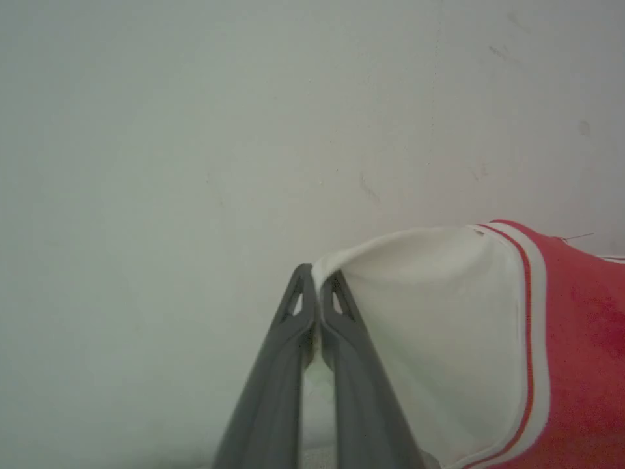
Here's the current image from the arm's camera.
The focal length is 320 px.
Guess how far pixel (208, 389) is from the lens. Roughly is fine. 35 cm
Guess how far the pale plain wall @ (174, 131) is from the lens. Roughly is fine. 25 cm
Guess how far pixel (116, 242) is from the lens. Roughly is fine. 28 cm
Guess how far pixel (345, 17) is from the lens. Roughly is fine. 22 cm
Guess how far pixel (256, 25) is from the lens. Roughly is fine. 22 cm
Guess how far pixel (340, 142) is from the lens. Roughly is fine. 25 cm
